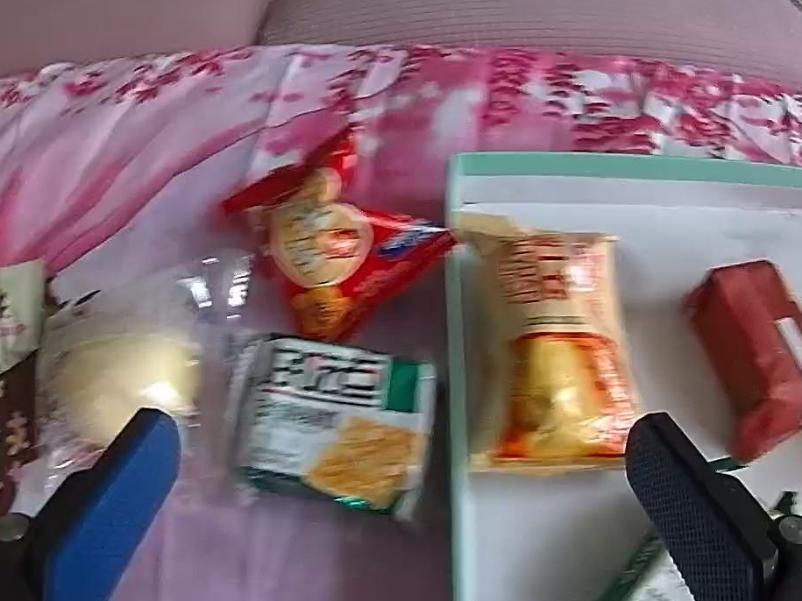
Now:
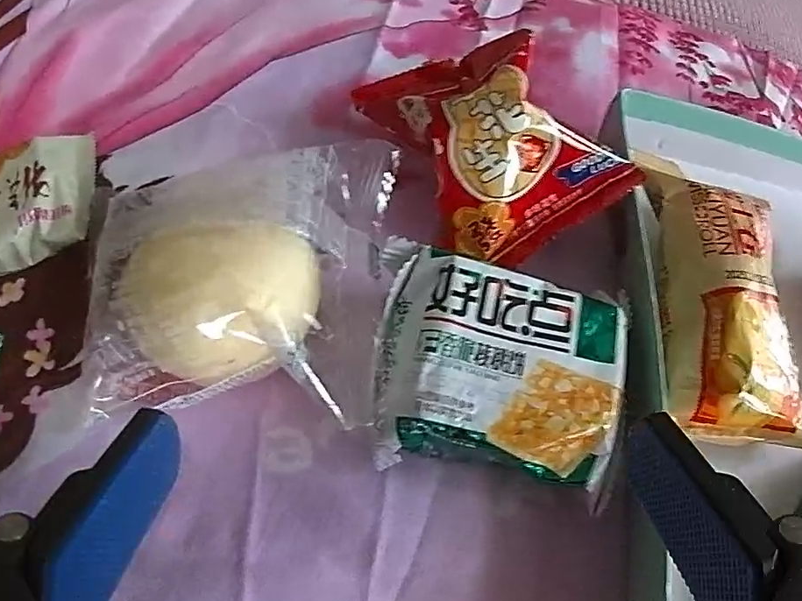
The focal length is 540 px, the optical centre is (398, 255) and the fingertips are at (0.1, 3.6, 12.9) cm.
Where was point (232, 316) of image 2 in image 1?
[120, 402]
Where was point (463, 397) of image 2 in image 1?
[288, 449]
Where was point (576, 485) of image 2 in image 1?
[389, 515]
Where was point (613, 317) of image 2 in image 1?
[416, 374]
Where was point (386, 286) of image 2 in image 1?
[233, 368]
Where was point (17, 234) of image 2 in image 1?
out of view
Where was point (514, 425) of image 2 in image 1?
[328, 469]
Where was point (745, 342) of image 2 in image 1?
[546, 381]
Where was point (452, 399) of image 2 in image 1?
[279, 452]
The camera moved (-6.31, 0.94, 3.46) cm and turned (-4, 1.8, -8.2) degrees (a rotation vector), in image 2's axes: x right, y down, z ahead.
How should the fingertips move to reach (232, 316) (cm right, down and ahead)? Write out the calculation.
Match in image 1: (120, 402)
Lens distortion: too large to triangulate
Depth: about 12.6 cm
Right of the camera = (x - centre x) * depth / focal length = (232 - 398) * 12.6 / 540 = -3.9 cm
Down from the camera = (y - centre y) * depth / focal length = (316 - 255) * 12.6 / 540 = 1.4 cm
Offset = (right, down, depth) - fingertips = (-3.9, 1.4, 12.6) - (0.1, 3.6, 12.9) = (-4.0, -2.2, -0.3) cm
If I closed now, would that point be between the fingertips? no
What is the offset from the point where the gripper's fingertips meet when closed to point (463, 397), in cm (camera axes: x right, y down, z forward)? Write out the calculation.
Match in image 1: (288, 449)
Lens distortion: small
Without the rotation = (288, 449) rotated by (4, -1.8, 8.2) degrees = (249, 390)
Disparity in x = 249 - 463 = -214 px
Pixels from centre = 249 - 398 = -149 px
Depth = (focal length * move right - pixels from centre * move ahead) / disparity = (540 * (-6.31) - (-149) * 3.46) / (-214) = (-3407.4 - (-515.54)) / (-214) = -2891.86 / (-214) = 13.5 cm
Right of the camera = (x - centre x) * depth / focal length = (463 - 398) * 13.5 / 540 = 1.6 cm
Down from the camera = (y - centre y) * depth / focal length = (397 - 255) * 13.5 / 540 = 3.5 cm
Offset = (right, down, depth) - fingertips = (1.6, 3.5, 13.5) - (0.1, 3.6, 12.9) = (1.5, -0.1, 0.6) cm
If I closed now, would that point be between the fingertips? maybe
